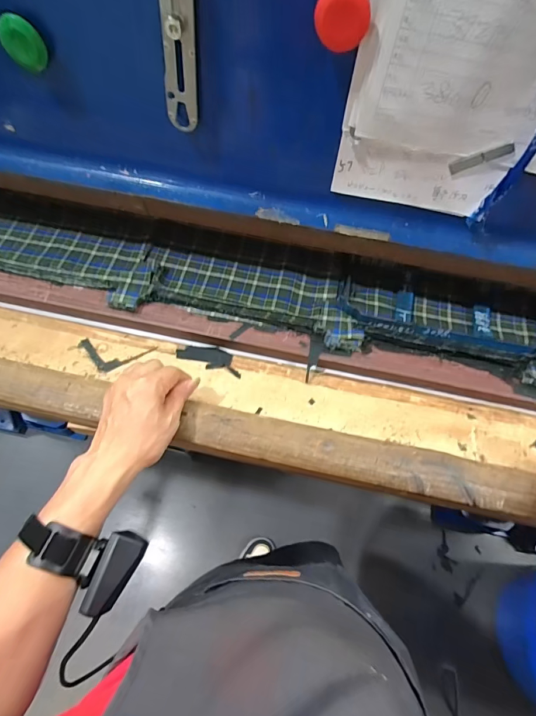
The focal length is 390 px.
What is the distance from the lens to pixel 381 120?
1.156ft

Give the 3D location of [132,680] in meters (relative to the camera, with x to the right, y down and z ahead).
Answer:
(-0.081, 0.193, 0.222)

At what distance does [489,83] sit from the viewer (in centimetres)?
31.1

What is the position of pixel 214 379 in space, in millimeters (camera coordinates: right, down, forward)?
(-69, 29, 499)

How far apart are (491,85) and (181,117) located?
264 mm

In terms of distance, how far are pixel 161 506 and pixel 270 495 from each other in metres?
0.384

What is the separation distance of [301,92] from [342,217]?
5.00 inches

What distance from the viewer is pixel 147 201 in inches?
18.19

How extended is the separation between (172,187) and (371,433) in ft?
1.218

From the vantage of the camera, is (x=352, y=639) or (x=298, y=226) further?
(x=298, y=226)

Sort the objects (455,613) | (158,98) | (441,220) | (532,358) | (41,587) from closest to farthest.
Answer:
(41,587)
(158,98)
(441,220)
(532,358)
(455,613)

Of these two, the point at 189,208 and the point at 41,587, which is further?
the point at 189,208

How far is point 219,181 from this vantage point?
0.448 m

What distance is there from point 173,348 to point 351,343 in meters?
0.230

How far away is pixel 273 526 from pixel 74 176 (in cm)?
121.4

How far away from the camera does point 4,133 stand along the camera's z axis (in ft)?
1.477

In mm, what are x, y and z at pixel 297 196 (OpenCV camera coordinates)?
(33, -176, 440)

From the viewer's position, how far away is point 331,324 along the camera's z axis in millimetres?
487

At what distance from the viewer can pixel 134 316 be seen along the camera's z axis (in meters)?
0.512

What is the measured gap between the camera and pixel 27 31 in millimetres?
348

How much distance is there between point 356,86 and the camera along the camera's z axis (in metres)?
0.336

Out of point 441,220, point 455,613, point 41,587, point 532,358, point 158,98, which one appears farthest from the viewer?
point 455,613

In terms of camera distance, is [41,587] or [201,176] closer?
[41,587]
